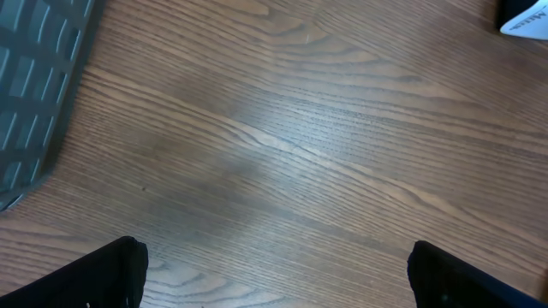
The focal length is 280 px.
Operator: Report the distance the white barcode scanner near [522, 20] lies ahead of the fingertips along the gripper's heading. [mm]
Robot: Close to 258 mm.
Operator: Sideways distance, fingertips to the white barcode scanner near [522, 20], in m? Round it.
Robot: Maybe 0.26 m right.
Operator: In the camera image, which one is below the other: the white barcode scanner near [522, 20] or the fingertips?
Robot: The fingertips appear below the white barcode scanner near [522, 20] in the camera image.
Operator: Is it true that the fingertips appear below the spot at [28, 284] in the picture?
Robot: No.
